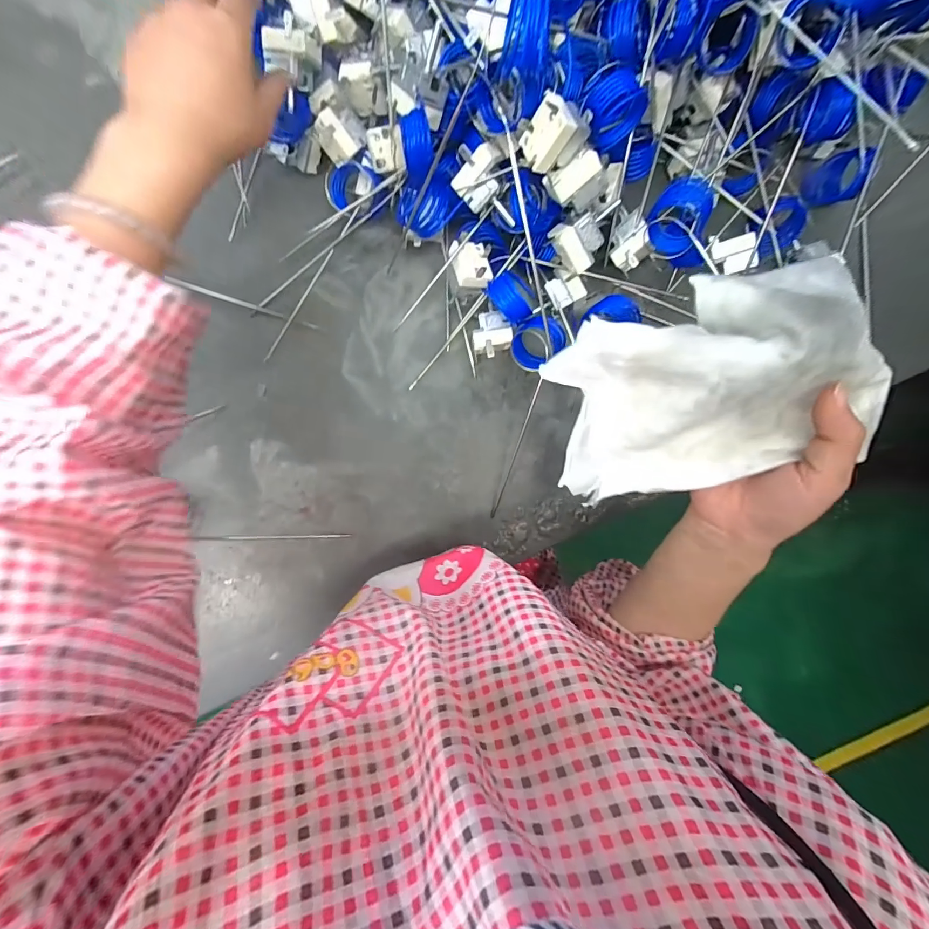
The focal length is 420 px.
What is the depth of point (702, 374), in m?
0.20
